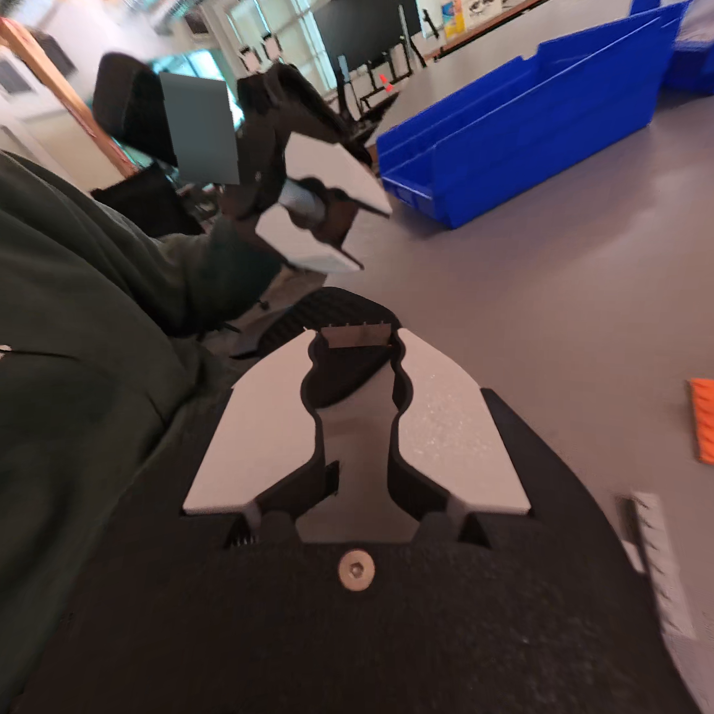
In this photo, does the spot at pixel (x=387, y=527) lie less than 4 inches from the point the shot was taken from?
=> no
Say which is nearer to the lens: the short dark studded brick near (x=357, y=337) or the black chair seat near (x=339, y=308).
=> The short dark studded brick is nearer the lens.
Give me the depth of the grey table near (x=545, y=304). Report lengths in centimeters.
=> 24.4 centimeters from the camera.
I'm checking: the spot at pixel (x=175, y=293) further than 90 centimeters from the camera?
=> no
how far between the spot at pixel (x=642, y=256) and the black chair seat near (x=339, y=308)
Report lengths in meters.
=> approx 0.259 meters
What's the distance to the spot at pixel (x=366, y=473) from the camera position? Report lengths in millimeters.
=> 208 millimeters or so.
